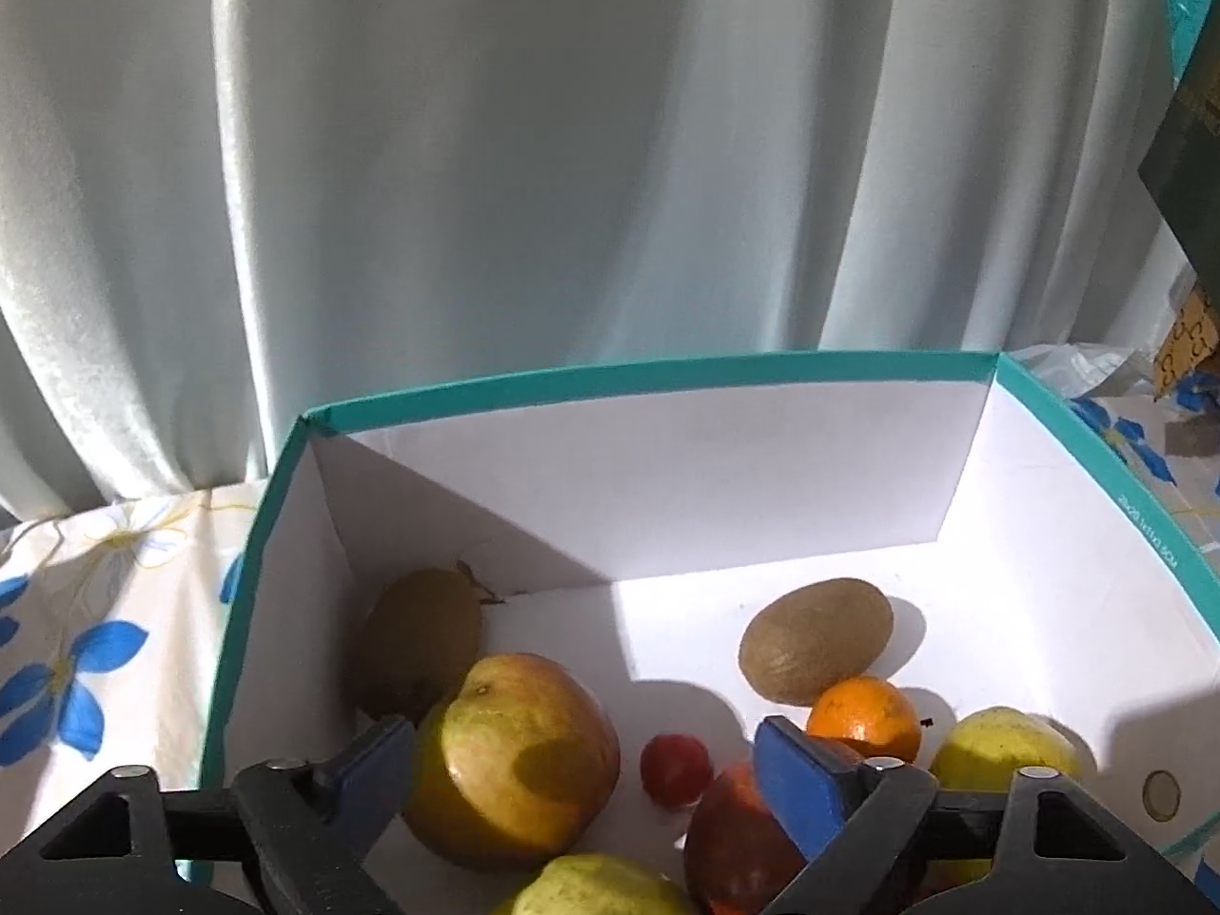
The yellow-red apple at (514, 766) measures 5 cm across.
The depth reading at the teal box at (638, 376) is 25 cm.
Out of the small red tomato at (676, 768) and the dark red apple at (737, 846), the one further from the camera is the small red tomato.
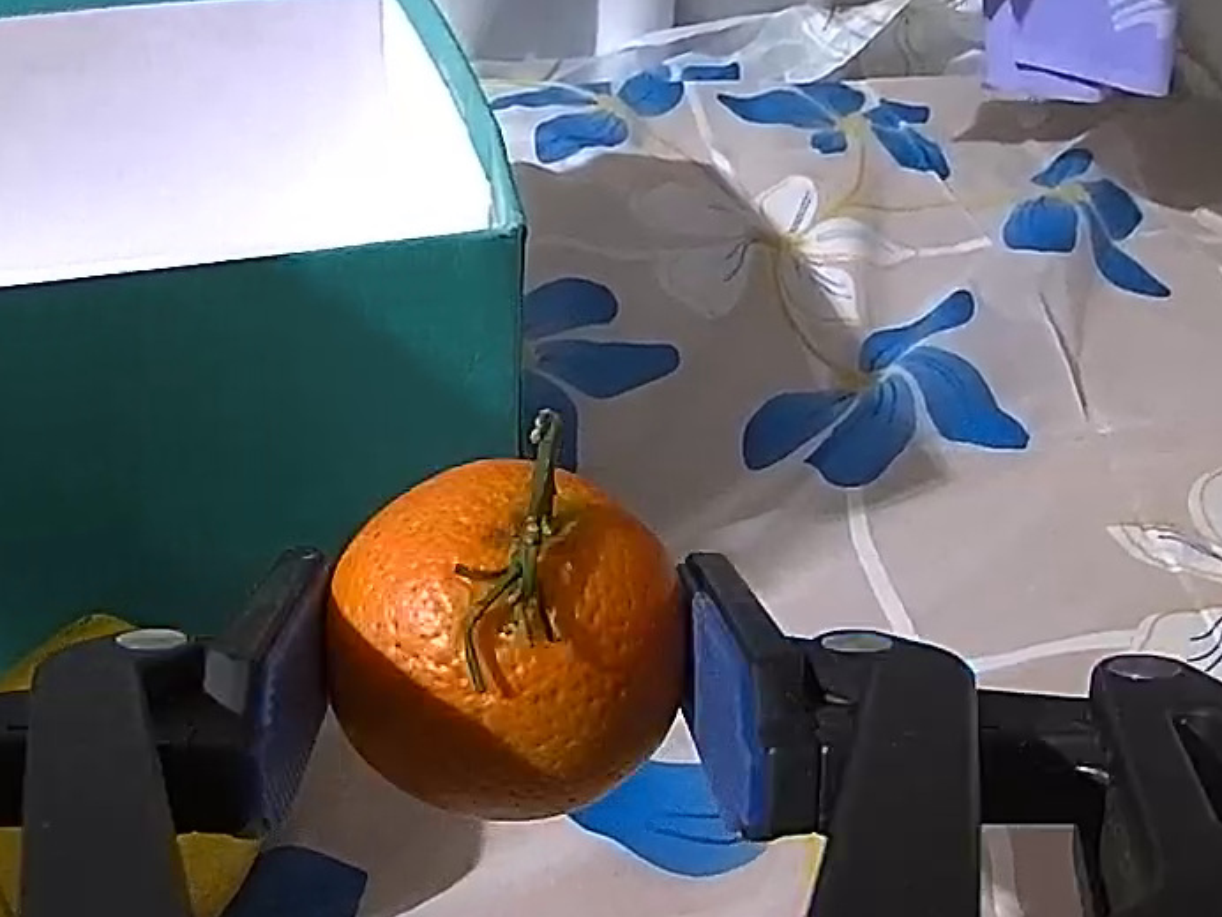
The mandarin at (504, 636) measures 4 cm across.
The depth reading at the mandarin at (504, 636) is 12 cm.
